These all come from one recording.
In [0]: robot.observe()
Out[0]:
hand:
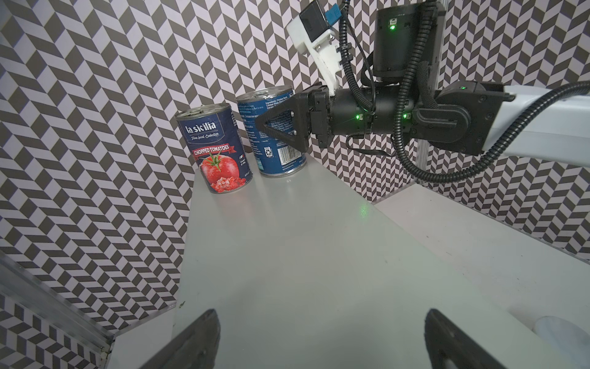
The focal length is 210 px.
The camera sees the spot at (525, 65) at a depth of 54.4 centimetres.
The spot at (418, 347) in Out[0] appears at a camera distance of 12.6 centimetres.
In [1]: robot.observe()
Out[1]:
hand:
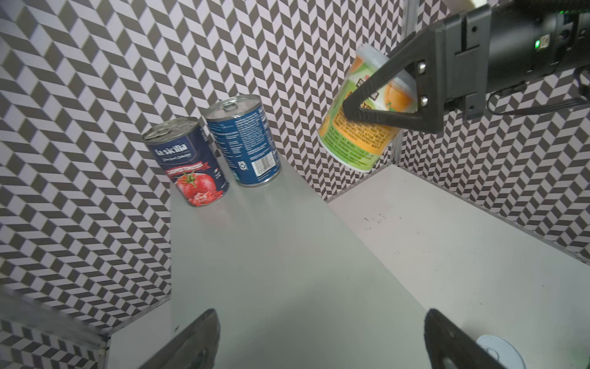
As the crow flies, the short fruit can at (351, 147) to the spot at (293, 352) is 18.6 centimetres.
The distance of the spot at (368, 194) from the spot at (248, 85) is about 55.4 centimetres.
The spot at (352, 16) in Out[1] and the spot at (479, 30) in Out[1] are 57.6 centimetres apart.
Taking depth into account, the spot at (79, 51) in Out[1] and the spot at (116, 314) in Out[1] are 61.9 centimetres apart.
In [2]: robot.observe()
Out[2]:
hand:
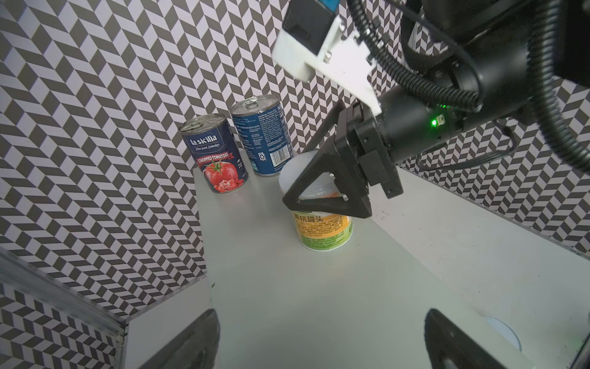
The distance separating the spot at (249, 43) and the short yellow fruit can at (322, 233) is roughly 50.3 centimetres.
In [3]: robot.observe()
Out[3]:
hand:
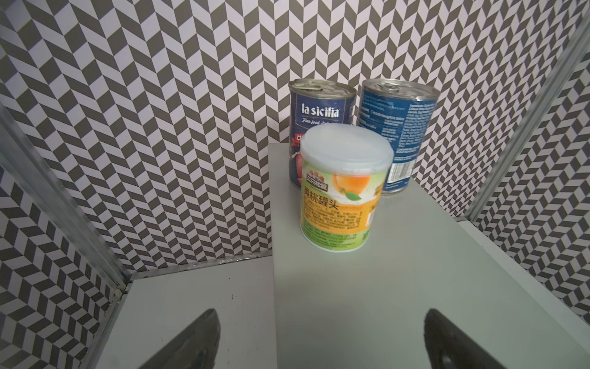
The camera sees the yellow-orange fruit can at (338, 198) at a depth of 15.9 centimetres.
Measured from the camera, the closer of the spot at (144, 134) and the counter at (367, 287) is the counter at (367, 287).
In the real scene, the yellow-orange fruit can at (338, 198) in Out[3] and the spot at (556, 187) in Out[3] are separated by 83.3 centimetres, point to point.
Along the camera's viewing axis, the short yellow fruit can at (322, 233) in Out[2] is 23.1 centimetres out.
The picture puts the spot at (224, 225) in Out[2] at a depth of 30.8 centimetres.
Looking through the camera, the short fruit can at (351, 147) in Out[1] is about 21.4 centimetres away.
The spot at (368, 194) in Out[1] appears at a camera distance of 83.5 centimetres.
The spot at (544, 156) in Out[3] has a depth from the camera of 63.1 centimetres.
